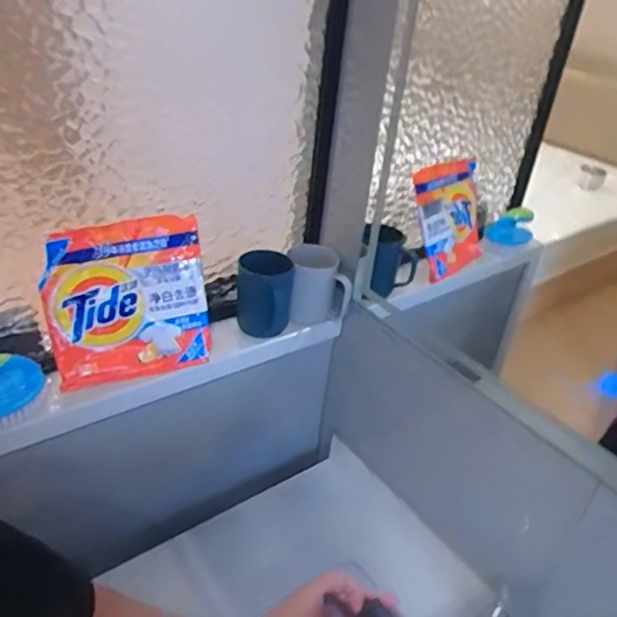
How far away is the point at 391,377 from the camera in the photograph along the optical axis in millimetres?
1032

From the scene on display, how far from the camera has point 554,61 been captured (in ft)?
3.562

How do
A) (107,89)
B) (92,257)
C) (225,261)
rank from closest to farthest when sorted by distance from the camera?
(107,89), (92,257), (225,261)

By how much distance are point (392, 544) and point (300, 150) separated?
689mm

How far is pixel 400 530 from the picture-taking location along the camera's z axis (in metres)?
1.030

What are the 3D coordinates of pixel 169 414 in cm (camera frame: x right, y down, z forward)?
(-19.1, 14.6, 79.4)

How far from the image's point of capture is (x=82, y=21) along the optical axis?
57.8 cm

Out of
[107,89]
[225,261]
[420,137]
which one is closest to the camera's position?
[107,89]

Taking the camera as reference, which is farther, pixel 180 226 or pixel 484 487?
pixel 484 487

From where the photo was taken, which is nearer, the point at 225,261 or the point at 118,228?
the point at 118,228

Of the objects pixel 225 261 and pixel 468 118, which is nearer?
pixel 225 261

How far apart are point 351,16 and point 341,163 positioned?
194 millimetres

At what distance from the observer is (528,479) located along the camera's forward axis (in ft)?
3.159

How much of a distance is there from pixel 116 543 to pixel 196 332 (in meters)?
0.328

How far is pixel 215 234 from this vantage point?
803 mm

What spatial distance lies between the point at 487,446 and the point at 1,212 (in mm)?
835

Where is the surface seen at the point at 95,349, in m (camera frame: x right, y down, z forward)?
(-0.267, 0.052, 0.721)

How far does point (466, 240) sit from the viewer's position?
114.6 cm

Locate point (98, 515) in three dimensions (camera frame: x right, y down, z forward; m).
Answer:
(-0.285, 0.281, 0.781)

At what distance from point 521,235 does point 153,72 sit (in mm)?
843

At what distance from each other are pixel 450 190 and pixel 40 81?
2.409ft

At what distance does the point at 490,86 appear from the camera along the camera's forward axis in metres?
1.009

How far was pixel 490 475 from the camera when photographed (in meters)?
0.999
